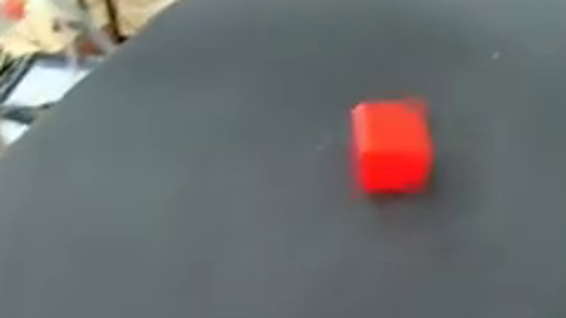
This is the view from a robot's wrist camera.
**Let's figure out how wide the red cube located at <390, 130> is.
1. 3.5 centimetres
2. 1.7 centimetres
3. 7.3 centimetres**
1

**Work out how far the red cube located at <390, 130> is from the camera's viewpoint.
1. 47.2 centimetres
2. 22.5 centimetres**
2

